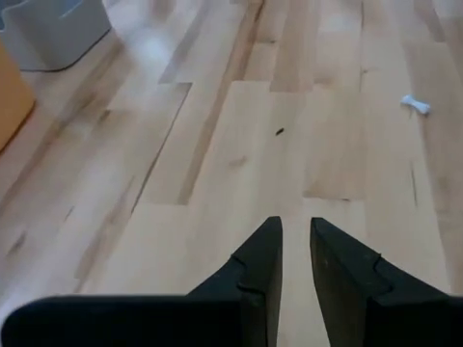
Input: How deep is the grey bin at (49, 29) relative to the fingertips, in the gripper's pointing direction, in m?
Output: 0.301 meters.
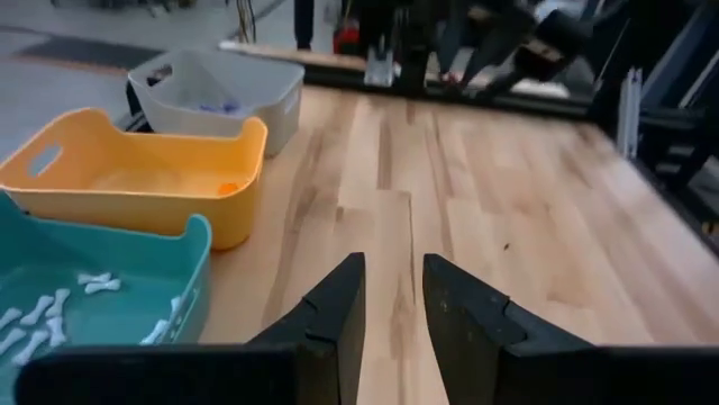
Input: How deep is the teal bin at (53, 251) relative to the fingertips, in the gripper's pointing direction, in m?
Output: 0.176 meters.
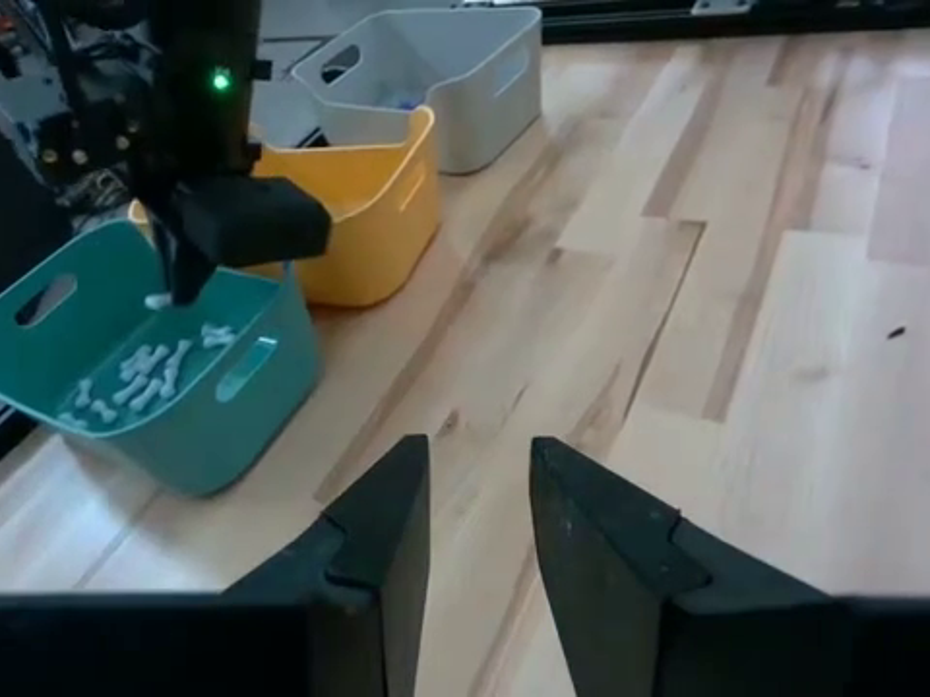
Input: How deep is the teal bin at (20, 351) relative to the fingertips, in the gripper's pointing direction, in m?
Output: 0.282 meters.
